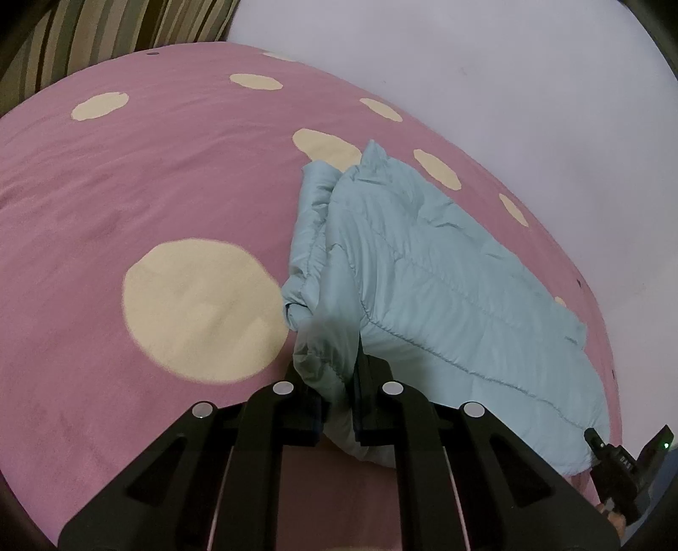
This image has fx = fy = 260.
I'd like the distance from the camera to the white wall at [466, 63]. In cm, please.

44.2 centimeters.

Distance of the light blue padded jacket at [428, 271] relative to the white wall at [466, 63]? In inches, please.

24.9 inches.

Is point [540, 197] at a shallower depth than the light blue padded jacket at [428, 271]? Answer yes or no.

No.

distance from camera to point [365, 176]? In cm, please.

22.1 centimeters.

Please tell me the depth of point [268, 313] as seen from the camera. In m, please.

0.145 meters.

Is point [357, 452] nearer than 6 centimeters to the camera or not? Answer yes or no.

No.

